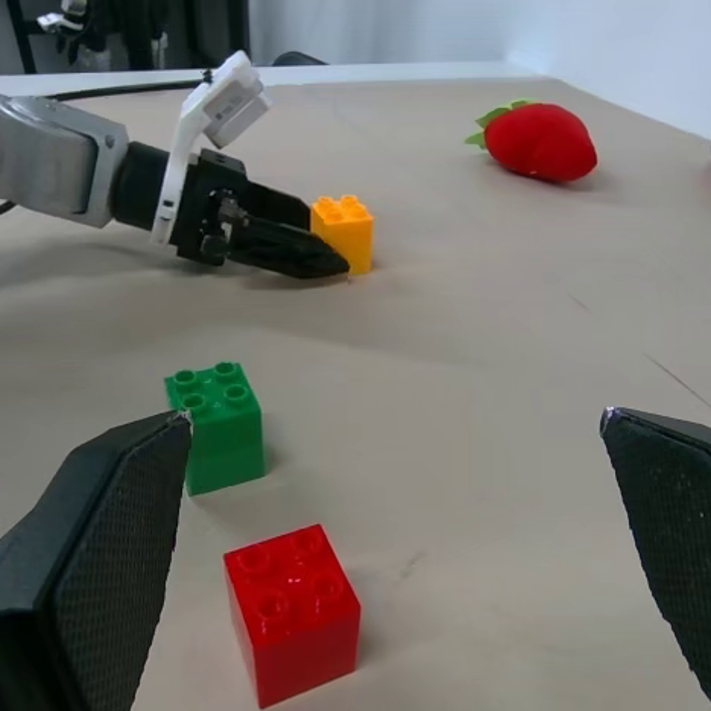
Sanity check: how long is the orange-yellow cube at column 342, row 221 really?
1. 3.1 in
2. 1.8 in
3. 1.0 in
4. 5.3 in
2.
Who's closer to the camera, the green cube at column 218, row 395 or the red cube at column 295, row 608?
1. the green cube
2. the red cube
2.
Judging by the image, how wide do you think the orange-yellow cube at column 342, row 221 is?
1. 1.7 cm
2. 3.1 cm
2.
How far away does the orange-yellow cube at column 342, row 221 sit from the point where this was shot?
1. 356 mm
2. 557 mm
1.
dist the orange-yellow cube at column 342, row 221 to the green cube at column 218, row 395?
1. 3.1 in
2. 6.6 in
2.
